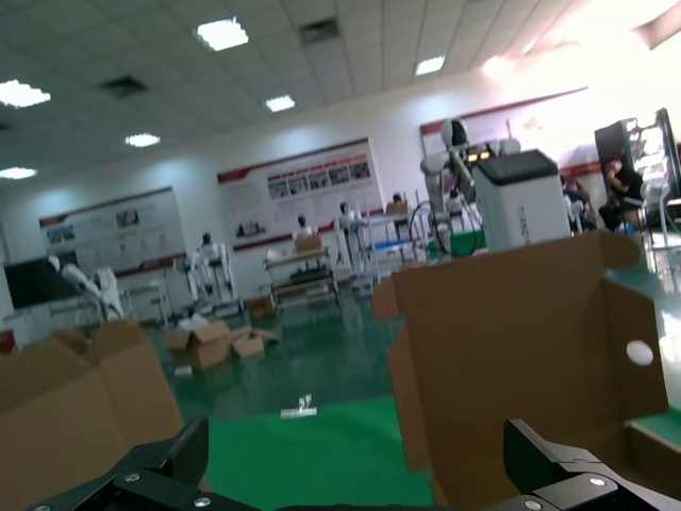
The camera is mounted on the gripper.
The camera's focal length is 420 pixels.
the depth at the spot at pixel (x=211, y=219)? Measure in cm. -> Approximately 475 cm.
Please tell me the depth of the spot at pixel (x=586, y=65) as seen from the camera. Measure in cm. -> Estimated at 442 cm.
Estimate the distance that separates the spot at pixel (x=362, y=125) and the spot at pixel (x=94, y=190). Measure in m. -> My estimate is 3.26 m.
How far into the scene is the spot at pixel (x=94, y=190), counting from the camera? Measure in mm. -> Somewhere near 4915 mm.
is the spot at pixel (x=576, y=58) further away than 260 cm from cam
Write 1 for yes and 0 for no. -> 1
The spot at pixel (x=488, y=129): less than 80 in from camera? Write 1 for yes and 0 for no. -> 0
